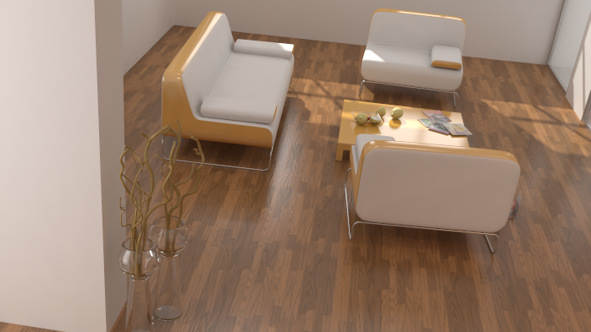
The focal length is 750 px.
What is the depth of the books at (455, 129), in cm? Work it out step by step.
Endpoints: (442, 123), (471, 135)
True size ≈ 25.4 cm
Size in pixels = √((471 − 442)² + (135 − 123)²) = 31 px
Depth = focal length × true size ÷ size in pixels = 750 × 25.4 ÷ 31 = 614.5 cm
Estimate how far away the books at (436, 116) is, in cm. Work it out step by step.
Endpoints: (422, 112), (449, 117)
True size ≈ 22.6 cm
Size in pixels = √((449 − 422)² + (117 − 112)²) = 27 px
Depth = focal length × true size ÷ size in pixels = 750 × 22.6 ÷ 27 = 627.8 cm
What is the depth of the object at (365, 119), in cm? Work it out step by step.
Endpoints: (354, 118), (383, 119)
True size ≈ 23.2 cm
Size in pixels = √((383 − 354)² + (119 − 118)²) = 29 px
Depth = focal length × true size ÷ size in pixels = 750 × 23.2 ÷ 29 = 600.0 cm
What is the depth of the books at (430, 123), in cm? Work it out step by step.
Endpoints: (417, 120), (444, 123)
True size ≈ 21.8 cm
Size in pixels = √((444 − 417)² + (123 − 120)²) = 27 px
Depth = focal length × true size ÷ size in pixels = 750 × 21.8 ÷ 27 = 605.6 cm
